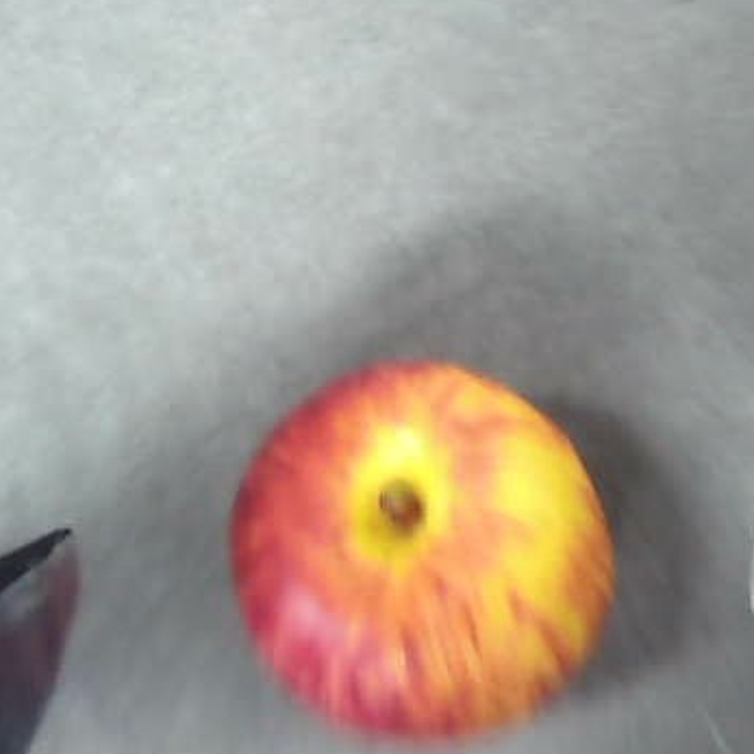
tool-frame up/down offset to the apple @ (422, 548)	down by 2 cm
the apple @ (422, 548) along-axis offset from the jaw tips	3 cm
